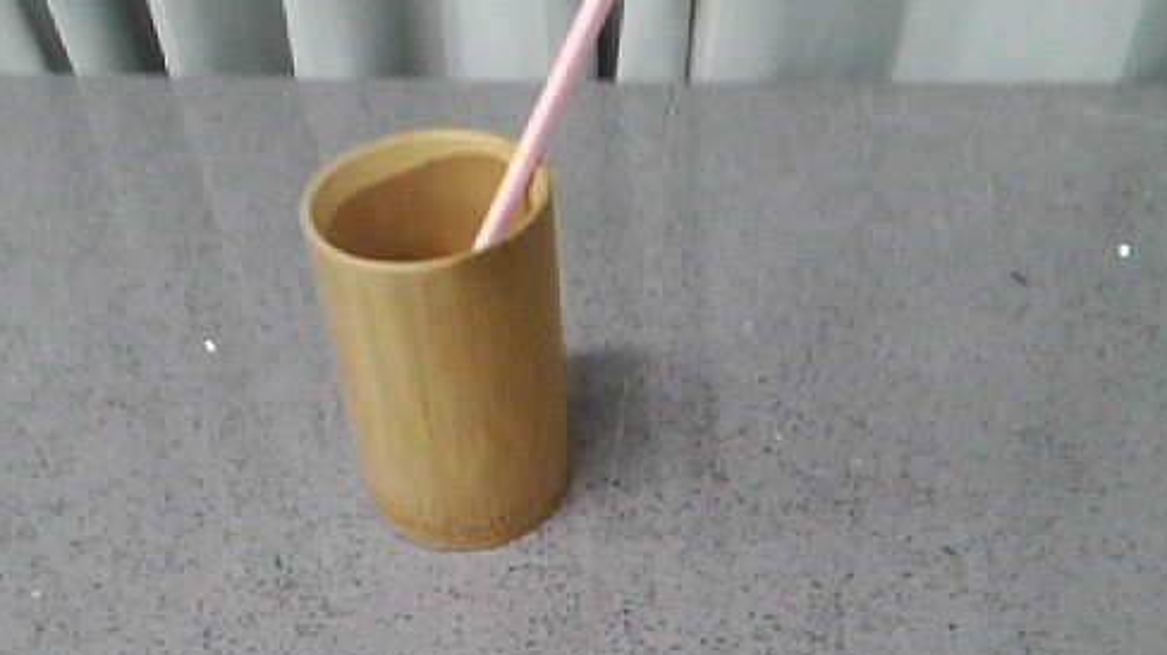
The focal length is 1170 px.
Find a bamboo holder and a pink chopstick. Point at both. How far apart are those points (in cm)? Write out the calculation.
Bamboo holder: pixel (445, 328), depth ≈ 35.3 cm
Pink chopstick: pixel (541, 118), depth ≈ 36.9 cm
Difference across the image ≈ 7.3 cm
Depth difference = 36.9 - 35.3 = 1.6 cm
Straight-line distance = √(difference across the image² + depth difference²) = √(7.3² + 1.6²) = 7.5 cm
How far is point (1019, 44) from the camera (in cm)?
65.9
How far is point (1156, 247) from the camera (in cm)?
53.6
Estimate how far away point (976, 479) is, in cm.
44.2
